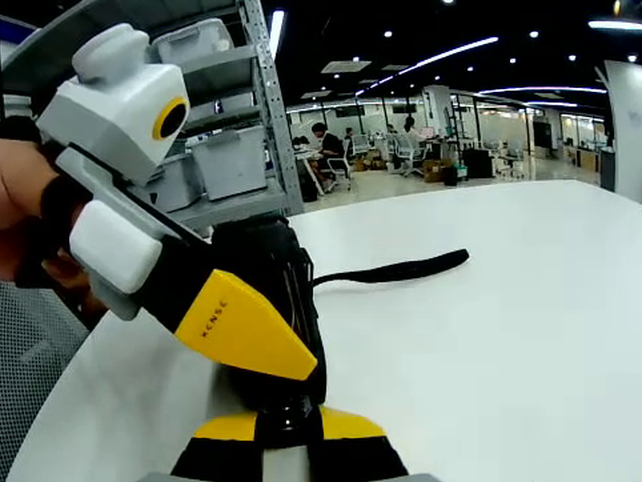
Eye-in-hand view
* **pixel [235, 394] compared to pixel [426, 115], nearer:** Pixel [235, 394]
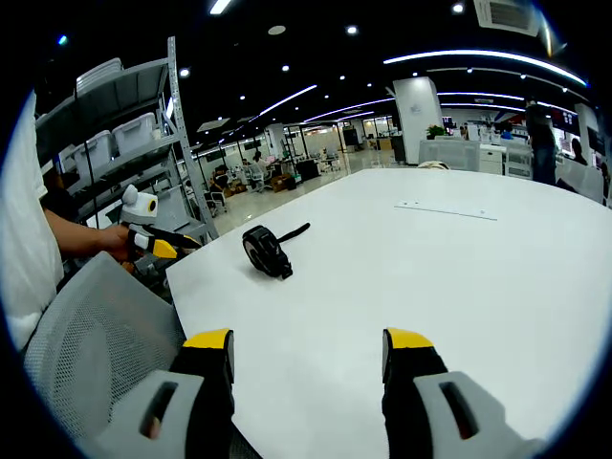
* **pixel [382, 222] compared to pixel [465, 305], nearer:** Pixel [465, 305]
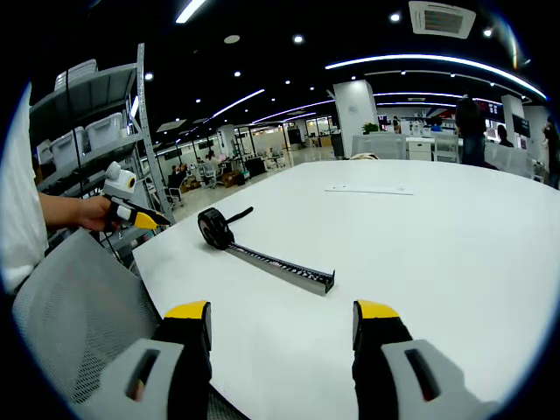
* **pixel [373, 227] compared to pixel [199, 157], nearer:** Pixel [373, 227]
